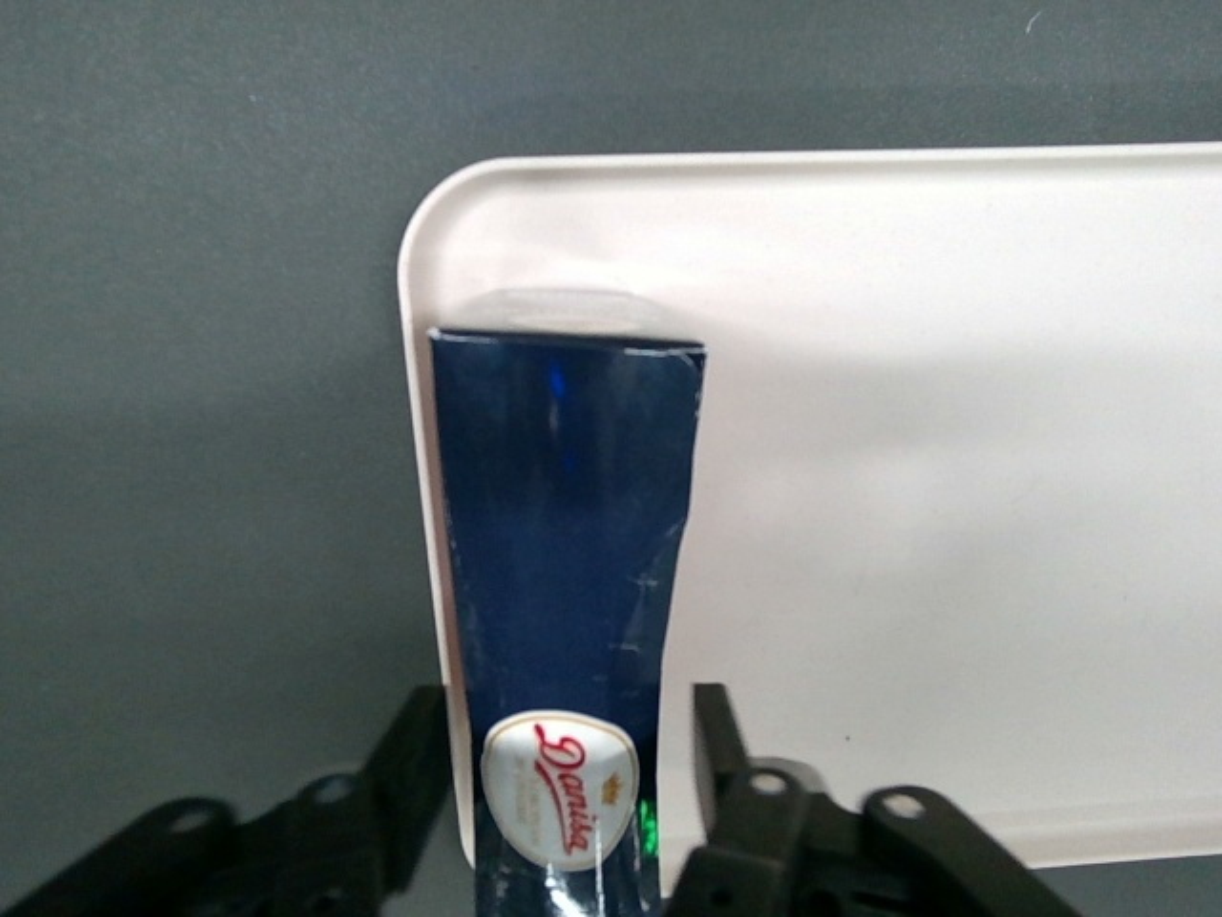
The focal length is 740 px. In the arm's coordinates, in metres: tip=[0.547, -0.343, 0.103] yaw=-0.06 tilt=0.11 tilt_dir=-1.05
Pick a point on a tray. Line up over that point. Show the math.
Tray: at (917, 497)
Going straight down, the gripper lands at: (561, 705)
Offset right in the image: about 0.121 m
Offset up in the image: about 0.016 m
Image right, in the arm's axes = (cos(yaw), sin(yaw)) = (cos(-0.06), sin(-0.06)) = (0.998, -0.060)
Image up, in the arm's axes = (-sin(yaw), cos(yaw)) = (0.060, 0.998)
Move = offset right * image right + offset up * image up = 0.121 * (0.998, -0.060) + 0.016 * (0.060, 0.998) = (0.122, 0.009) m
Target = tip + move = (0.547, -0.343) + (0.122, 0.009) = (0.669, -0.334) m
Length of the move = sqrt(0.122^2 + 0.009^2) = 0.122 m
Already lined up (within 0.02 m)? 0.122 >= 0.02, so no
